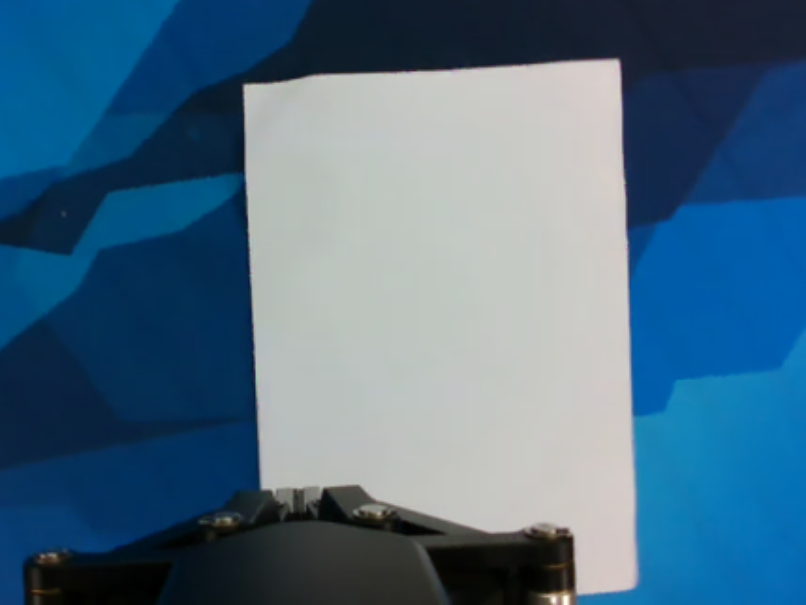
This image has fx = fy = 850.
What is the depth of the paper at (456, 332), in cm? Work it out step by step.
Real size ~ 20.9 cm
Edges: (256, 340), (628, 326)
Size in pixels = sqrt((628 - 256)**2 + (340 - 326)**2) = 372 px
Distance = focal length * real size / size in pixels = 850 * 20.9 / 372 = 47.8 cm
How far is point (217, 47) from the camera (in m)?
0.461
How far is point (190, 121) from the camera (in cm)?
46.2
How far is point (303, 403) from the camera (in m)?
0.472
